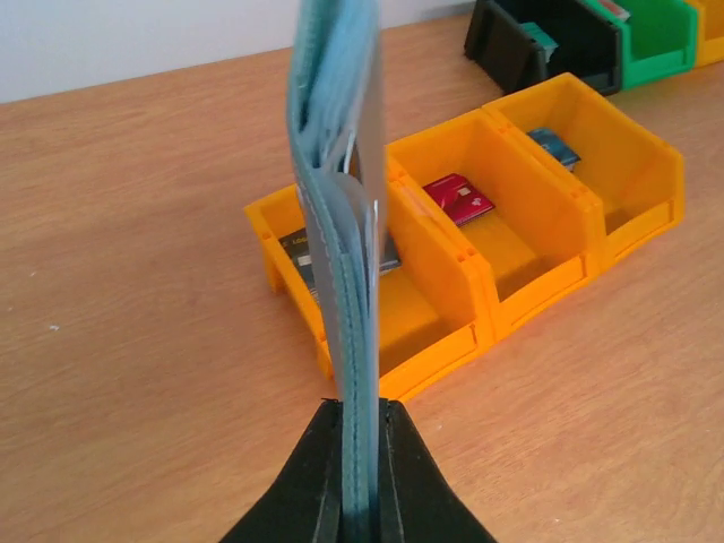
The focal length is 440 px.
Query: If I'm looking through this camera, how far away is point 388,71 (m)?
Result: Estimated at 0.56 m.
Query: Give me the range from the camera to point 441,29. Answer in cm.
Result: Looks like 62 cm.
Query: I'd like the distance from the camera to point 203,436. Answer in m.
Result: Point 203,436 sits about 0.32 m away.
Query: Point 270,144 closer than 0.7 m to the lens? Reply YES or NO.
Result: YES
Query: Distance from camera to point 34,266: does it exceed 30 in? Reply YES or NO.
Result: NO
